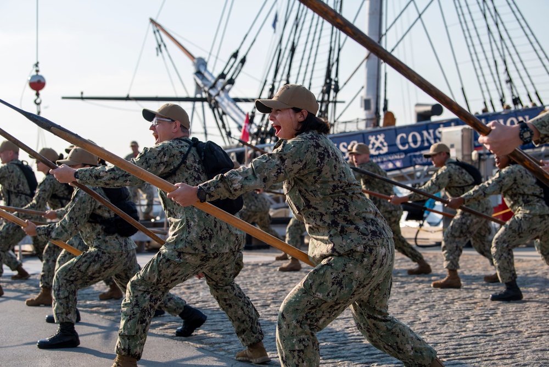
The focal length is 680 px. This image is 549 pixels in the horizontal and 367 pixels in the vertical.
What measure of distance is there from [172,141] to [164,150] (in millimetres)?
140

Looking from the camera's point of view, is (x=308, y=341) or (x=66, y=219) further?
(x=66, y=219)

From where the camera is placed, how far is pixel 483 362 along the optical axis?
4.97 meters

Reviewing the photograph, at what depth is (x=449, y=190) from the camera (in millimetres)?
9391

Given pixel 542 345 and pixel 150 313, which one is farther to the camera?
pixel 542 345

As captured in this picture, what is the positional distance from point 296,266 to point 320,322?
23.2 ft

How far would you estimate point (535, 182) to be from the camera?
786 centimetres

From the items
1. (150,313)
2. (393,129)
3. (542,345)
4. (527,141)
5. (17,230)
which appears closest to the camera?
(527,141)

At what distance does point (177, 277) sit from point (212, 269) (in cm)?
36

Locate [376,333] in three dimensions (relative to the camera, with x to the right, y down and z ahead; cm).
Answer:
(61, 90, 408)

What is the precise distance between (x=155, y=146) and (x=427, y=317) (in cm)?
357

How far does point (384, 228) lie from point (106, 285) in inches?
243

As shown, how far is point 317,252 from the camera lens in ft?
12.7

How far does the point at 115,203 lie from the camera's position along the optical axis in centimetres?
611

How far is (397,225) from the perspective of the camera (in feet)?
34.6

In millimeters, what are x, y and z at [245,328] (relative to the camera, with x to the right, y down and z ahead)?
(-215, 1078, 5066)

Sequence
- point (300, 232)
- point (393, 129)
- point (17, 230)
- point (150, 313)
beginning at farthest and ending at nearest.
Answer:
point (393, 129), point (300, 232), point (17, 230), point (150, 313)

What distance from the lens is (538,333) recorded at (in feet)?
19.7

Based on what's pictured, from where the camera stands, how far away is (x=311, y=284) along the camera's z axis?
370 centimetres

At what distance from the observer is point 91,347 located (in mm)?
5688

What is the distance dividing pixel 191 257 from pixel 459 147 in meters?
9.79

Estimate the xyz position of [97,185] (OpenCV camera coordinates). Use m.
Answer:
(-1.18, 0.01, 4.51)

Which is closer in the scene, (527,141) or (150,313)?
(527,141)
